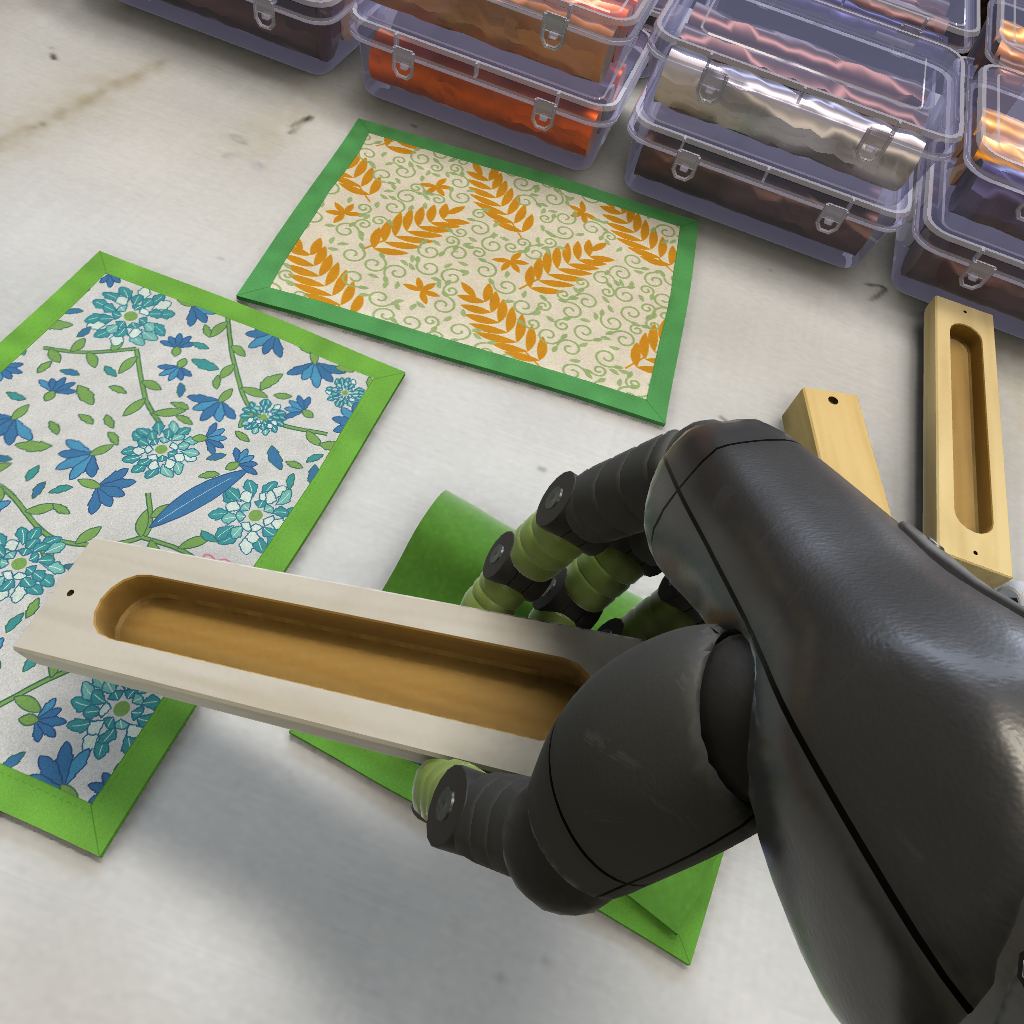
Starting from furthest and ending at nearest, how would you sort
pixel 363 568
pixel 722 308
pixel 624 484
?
pixel 722 308, pixel 363 568, pixel 624 484

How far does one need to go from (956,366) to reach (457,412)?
0.955ft

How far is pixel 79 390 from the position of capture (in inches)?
12.94

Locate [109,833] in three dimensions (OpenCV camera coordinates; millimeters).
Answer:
(-130, 104, 240)

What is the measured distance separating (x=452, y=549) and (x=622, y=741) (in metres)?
0.194

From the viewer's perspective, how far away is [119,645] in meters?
0.207

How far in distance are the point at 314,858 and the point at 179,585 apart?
10.4 cm

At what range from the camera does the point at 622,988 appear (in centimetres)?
24.4

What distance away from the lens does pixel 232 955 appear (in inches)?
9.09

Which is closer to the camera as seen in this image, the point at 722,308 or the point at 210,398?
the point at 210,398

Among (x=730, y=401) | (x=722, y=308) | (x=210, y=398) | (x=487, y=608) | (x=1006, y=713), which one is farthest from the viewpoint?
(x=722, y=308)

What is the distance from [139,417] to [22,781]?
15.4 cm

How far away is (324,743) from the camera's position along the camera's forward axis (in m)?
0.265

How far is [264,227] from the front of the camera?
16.02 inches

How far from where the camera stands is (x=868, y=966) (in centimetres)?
6.9

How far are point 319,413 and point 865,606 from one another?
295 millimetres

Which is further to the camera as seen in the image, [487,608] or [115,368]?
[115,368]

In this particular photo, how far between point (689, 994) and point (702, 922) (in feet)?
0.072

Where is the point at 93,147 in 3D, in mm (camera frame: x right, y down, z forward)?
(-236, -205, 418)

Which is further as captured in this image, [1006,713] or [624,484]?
[624,484]

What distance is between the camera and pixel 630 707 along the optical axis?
0.327ft

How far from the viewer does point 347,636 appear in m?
0.210

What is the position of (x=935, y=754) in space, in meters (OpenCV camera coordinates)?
(0.039, 0.023, 0.069)
